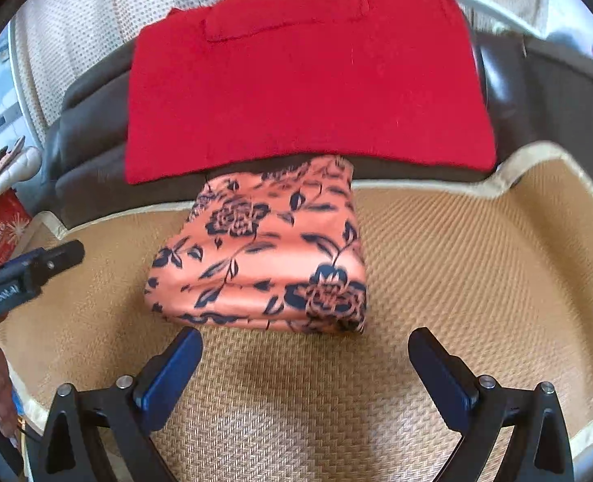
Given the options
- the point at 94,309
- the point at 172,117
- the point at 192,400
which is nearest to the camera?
the point at 192,400

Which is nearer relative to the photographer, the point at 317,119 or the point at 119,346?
the point at 119,346

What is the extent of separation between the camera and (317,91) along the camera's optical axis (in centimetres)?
41.7

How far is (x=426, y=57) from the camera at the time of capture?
347 millimetres

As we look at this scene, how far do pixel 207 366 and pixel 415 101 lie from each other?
1.821 ft

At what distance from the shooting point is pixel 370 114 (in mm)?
419

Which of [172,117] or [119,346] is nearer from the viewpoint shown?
[119,346]

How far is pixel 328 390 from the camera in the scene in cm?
22.2

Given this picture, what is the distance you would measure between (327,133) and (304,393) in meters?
0.431

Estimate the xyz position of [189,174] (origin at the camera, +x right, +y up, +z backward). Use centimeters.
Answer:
(-24.0, 15.0, -51.2)

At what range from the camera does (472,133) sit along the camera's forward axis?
39.3cm

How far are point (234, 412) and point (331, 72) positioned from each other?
0.558 meters

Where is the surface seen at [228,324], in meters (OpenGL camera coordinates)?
(-0.083, -0.100, -0.281)

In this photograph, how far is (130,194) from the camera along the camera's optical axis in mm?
546

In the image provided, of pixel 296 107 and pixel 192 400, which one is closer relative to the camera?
pixel 192 400

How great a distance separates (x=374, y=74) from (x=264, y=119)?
0.236 metres

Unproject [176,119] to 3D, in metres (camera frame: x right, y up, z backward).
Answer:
(-0.269, 0.274, -0.464)

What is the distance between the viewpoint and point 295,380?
0.234m

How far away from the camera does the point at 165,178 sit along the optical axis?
519 mm

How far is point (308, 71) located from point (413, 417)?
22.26 inches

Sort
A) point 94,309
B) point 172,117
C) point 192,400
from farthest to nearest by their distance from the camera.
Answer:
point 172,117 → point 94,309 → point 192,400

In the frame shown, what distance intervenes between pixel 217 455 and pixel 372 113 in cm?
57.2

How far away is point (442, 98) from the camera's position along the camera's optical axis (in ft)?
1.232
